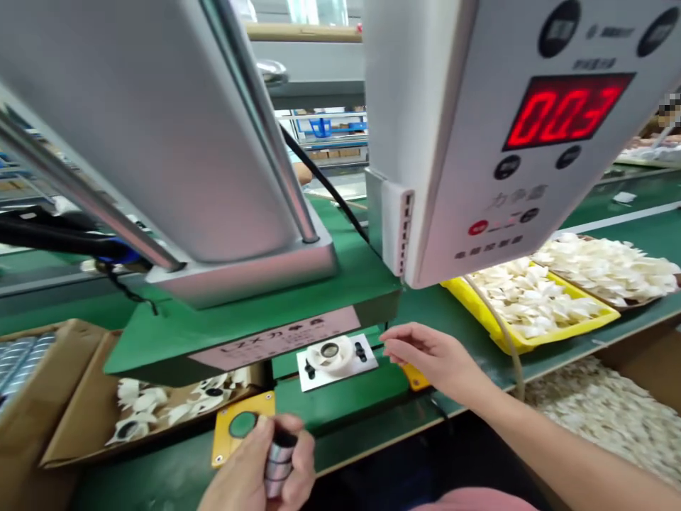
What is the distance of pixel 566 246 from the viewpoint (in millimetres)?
418

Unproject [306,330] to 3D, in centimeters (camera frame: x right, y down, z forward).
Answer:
(-1.5, 4.6, 10.8)

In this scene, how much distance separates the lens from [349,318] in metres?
0.113

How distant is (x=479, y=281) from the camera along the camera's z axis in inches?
16.64

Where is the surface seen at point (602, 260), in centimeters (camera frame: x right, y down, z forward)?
(50.2, 1.3, 36.9)

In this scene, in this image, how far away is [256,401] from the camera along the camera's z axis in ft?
0.998

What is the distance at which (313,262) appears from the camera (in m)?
0.110

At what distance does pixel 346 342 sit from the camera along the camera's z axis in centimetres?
29.2

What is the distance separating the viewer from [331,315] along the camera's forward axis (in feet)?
0.342

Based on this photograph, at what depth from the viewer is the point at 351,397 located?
0.929 feet

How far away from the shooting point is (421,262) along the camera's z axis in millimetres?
98

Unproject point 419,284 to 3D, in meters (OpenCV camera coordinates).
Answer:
(0.039, 0.019, 0.108)
